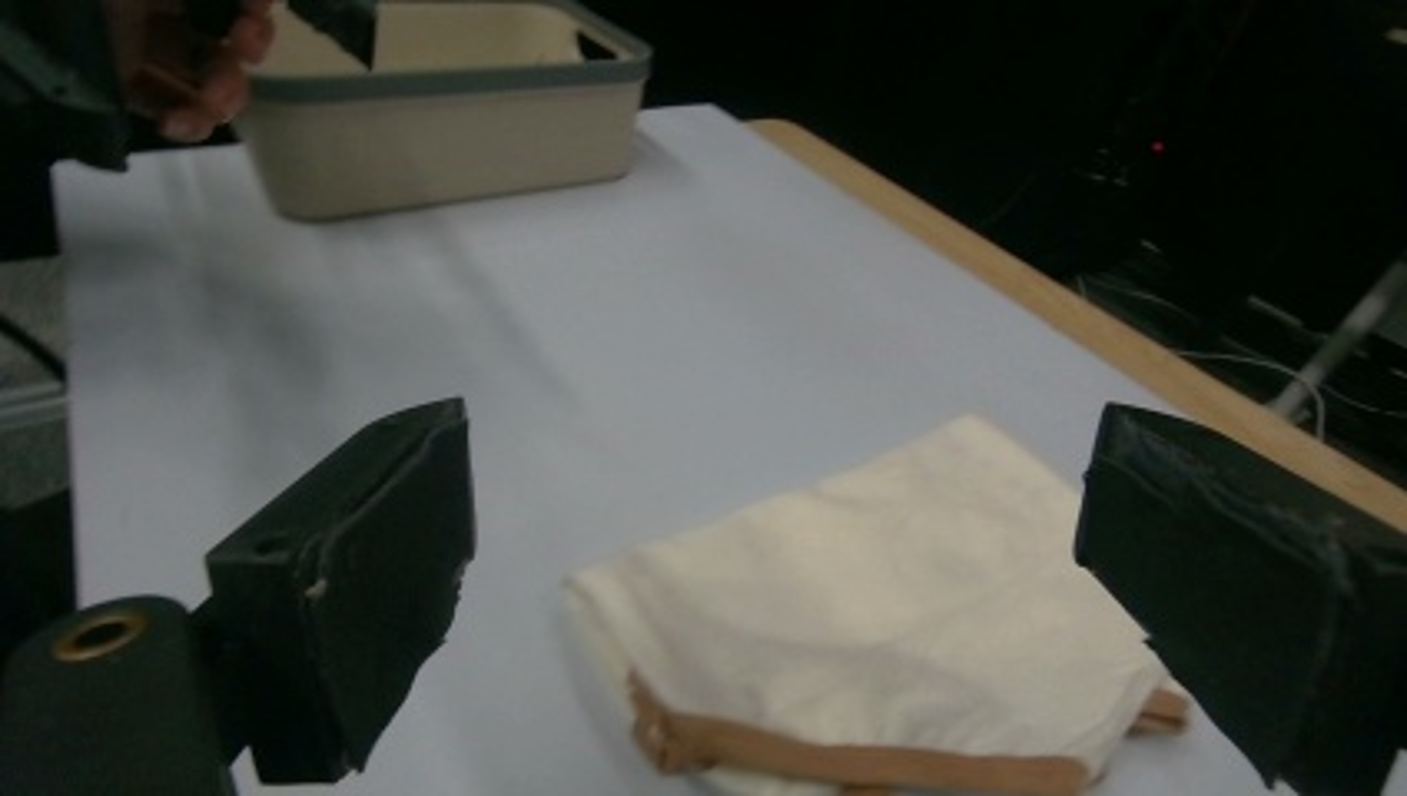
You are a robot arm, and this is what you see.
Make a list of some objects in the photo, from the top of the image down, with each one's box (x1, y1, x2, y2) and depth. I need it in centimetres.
- beige plastic bin: [236, 0, 650, 219], 43.1 cm
- cream cloth bag: [567, 418, 1185, 796], 27.0 cm

